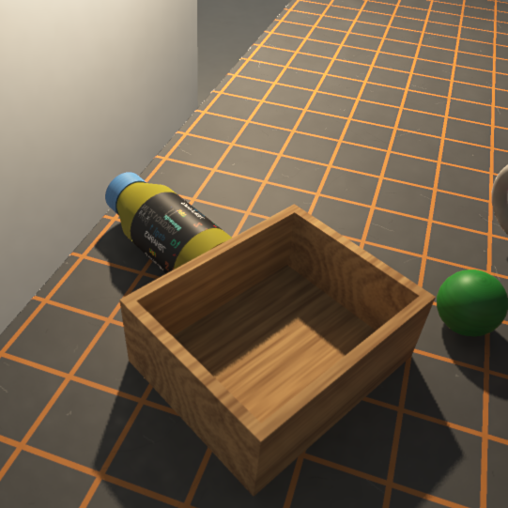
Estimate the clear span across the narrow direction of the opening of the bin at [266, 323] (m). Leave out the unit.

0.091

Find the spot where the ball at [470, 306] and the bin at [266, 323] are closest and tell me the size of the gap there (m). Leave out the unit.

0.025

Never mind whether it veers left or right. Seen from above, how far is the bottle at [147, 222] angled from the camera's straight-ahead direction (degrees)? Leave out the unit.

45

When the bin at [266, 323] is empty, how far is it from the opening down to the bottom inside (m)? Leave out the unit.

0.044

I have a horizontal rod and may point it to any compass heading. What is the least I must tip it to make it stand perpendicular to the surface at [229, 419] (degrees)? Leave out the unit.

0

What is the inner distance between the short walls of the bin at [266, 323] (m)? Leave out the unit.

0.115

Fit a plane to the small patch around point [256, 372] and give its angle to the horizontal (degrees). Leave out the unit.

0

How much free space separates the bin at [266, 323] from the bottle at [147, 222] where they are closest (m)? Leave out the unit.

0.006

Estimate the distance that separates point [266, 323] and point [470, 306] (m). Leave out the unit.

0.117

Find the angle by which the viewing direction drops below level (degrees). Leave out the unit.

42

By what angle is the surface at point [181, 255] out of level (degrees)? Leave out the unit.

52

